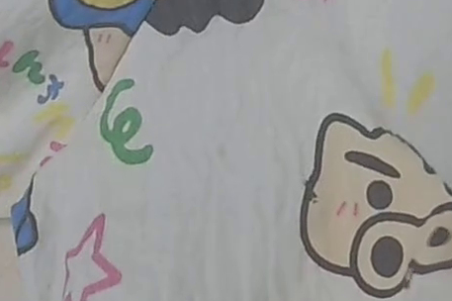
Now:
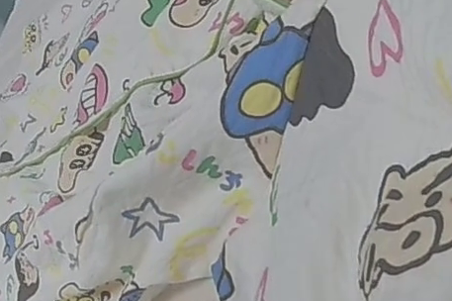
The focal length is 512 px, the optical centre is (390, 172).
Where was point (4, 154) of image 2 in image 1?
out of view
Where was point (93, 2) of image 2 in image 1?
out of view
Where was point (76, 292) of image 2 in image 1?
out of view
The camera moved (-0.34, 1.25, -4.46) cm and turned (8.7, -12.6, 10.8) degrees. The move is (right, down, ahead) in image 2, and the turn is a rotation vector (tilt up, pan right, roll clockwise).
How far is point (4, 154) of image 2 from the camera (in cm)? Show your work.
In image 1: out of view, so can't triangulate
Estimated depth ≈ 40.1 cm
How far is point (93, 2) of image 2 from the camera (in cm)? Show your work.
In image 1: out of view, so can't triangulate
Estimated depth ≈ 43.2 cm
